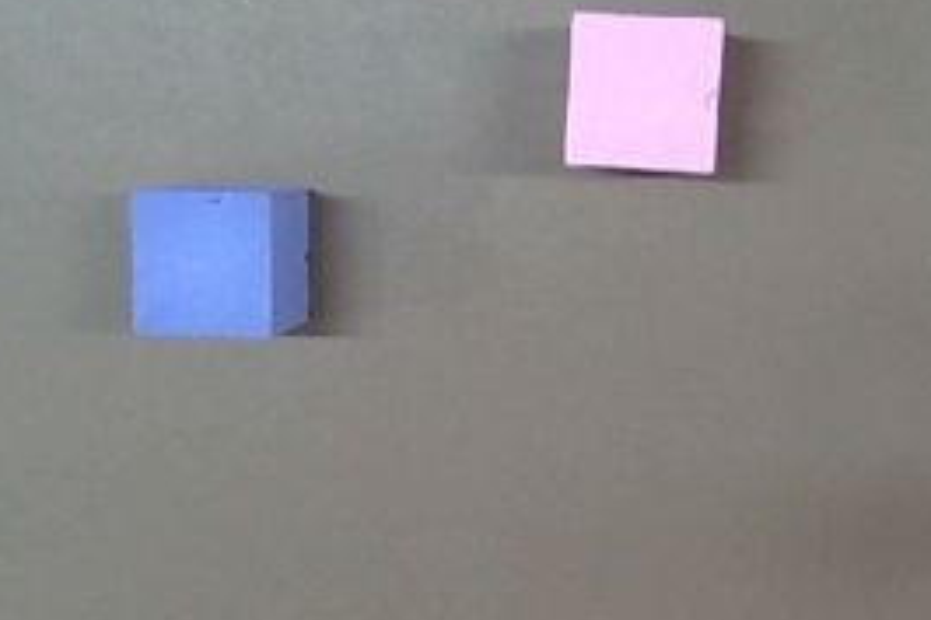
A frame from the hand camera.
Please report the distance between the lens and the pink block located at (645, 71). Tell me briefly.
Close to 53.2 centimetres.

Tell me how wide the pink block located at (645, 71) is. Answer in a sentence.
It measures about 5.8 centimetres.

